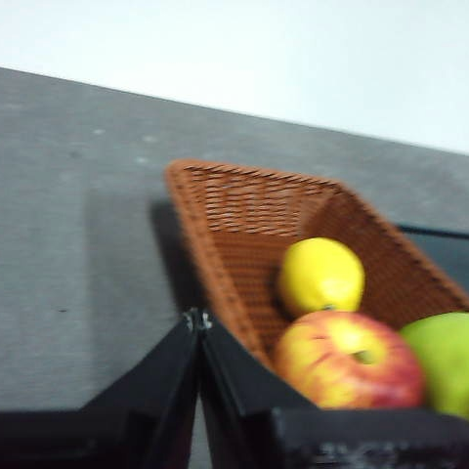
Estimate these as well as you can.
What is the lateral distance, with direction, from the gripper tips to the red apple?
Roughly 71 mm right for the red apple.
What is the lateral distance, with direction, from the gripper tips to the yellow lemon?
Roughly 81 mm right for the yellow lemon.
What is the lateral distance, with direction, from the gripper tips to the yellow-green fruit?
Roughly 134 mm right for the yellow-green fruit.
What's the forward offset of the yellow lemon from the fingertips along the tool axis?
Approximately 155 mm.
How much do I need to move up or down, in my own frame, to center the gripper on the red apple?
Just 57 mm down.
